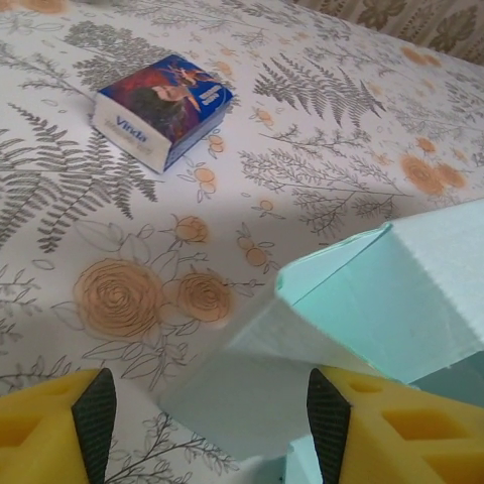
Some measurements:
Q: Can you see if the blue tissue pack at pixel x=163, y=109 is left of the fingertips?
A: yes
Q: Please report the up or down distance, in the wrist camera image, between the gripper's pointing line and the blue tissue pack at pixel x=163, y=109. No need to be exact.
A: 44mm up
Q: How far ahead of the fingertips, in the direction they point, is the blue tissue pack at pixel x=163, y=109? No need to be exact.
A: about 157mm
